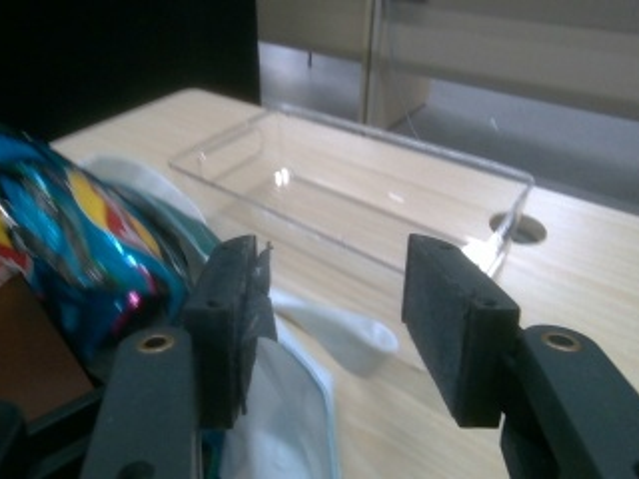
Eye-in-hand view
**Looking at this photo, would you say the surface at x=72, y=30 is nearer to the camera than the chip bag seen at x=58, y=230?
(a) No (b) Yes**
(a)

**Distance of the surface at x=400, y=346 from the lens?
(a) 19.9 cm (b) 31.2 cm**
(b)

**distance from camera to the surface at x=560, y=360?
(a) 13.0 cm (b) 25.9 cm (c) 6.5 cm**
(c)

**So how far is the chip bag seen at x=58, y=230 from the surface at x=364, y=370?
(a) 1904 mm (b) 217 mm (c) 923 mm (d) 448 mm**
(b)

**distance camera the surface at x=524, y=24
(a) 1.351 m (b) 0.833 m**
(a)

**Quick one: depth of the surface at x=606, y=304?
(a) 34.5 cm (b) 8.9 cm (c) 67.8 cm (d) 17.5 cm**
(a)

